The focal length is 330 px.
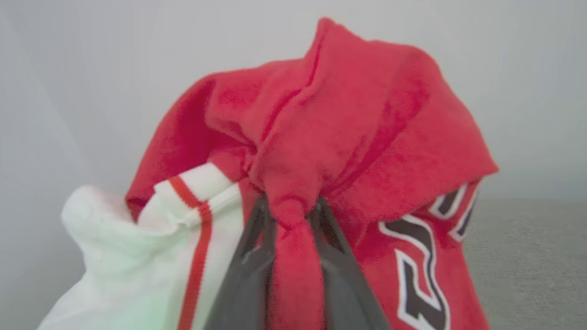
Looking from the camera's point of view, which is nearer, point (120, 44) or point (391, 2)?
point (391, 2)

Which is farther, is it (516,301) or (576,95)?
(576,95)

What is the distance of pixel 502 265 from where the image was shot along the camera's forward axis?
320mm

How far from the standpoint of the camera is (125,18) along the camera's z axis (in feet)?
1.52

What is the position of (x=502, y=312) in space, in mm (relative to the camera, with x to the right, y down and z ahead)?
(180, 128, 285)

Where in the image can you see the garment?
(346,123)

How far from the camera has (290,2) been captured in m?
0.42

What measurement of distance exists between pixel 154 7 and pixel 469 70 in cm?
44.4

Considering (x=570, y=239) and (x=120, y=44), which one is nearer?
(x=570, y=239)

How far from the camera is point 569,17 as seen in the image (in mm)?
387

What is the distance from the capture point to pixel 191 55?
48.7 cm

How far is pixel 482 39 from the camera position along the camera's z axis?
0.42m

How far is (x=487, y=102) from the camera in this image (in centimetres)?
47.0

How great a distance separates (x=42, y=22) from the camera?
47.7cm

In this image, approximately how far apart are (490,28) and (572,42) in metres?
0.11

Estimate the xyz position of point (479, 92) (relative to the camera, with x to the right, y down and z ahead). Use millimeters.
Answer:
(263, -103, 463)

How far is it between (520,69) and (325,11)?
0.27 m
